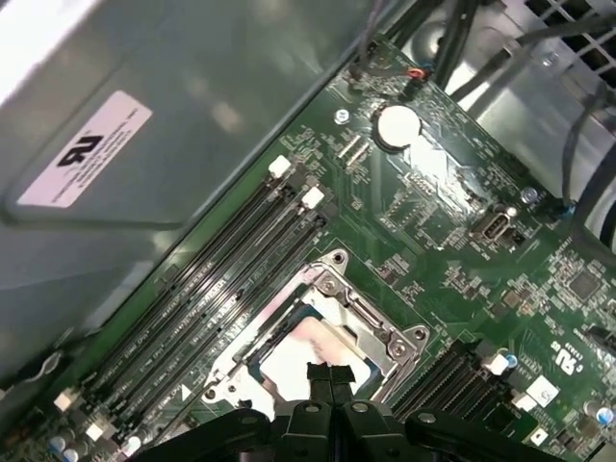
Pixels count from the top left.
Measured in 3D, the distance from the surface at <405, 211> to the surface at <177, 445> is 14.4 cm.
In this photo, of the surface at <99, 95> and the surface at <319, 148>, the more distant one is the surface at <319, 148>.
The surface at <367, 320> and the surface at <99, 95> sit about 15.1 cm from each other.
Measured in 3D, the distance from the surface at <212, 104> to the surface at <319, 148> is 8.7 cm.
The surface at <177, 445> lies at roughly 8.7 cm from the camera.
Between the surface at <367, 320> and the surface at <212, 104>, the one closer to the camera is the surface at <212, 104>.
In camera coordinates, the surface at <405, 211> has a depth of 19.1 cm.
